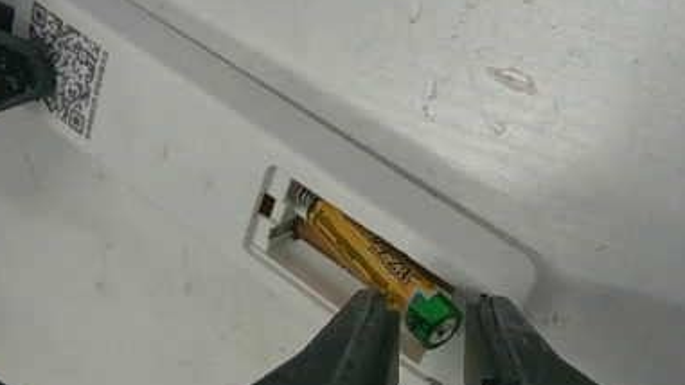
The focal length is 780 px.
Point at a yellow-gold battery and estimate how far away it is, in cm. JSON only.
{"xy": [364, 254], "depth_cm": 17.0}
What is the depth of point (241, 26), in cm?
19.3
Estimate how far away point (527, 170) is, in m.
0.170
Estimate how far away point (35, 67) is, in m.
0.193
